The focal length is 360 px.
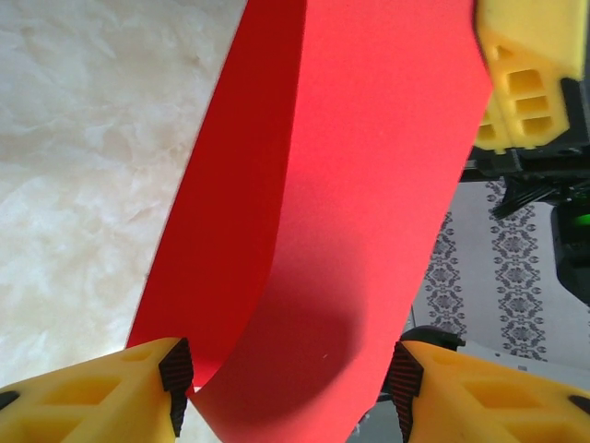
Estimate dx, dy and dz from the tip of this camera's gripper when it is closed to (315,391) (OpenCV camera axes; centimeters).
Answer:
(0.7, 1.7, 1.8)

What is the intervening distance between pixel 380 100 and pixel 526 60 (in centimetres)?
6.4

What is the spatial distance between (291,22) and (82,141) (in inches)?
8.28

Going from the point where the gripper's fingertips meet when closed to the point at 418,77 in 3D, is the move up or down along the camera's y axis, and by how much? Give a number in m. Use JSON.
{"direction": "up", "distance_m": 0.076}

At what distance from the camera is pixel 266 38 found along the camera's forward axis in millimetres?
78

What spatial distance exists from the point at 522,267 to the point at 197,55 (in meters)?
0.636

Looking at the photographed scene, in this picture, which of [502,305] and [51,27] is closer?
[51,27]

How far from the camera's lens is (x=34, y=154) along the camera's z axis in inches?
8.40

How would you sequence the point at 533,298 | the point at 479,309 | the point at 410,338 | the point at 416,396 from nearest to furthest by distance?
the point at 416,396, the point at 410,338, the point at 533,298, the point at 479,309

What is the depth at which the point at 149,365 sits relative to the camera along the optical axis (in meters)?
0.074

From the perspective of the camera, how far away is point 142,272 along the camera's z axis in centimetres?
26.6

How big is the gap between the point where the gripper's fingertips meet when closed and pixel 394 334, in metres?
0.050

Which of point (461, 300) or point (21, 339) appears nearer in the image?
point (21, 339)

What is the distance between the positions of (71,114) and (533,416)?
270mm

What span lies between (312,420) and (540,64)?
0.451 ft

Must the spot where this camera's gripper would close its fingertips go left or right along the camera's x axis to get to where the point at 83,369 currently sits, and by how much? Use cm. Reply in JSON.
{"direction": "left", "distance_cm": 4.2}

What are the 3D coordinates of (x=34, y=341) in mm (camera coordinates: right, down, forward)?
(-147, 67, 207)

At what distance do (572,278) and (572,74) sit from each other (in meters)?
0.182

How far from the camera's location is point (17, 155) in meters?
0.206

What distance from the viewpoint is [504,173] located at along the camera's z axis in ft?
0.563

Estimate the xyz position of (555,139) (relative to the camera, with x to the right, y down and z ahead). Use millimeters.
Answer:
(105, -33, 141)

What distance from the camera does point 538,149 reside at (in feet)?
0.487

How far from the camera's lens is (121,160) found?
0.258 meters

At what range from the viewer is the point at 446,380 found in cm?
6.9

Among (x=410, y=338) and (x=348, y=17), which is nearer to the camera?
(x=348, y=17)

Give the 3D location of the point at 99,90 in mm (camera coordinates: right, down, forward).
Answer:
(-131, -92, 248)

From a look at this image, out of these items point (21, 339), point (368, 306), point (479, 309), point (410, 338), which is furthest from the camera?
point (479, 309)
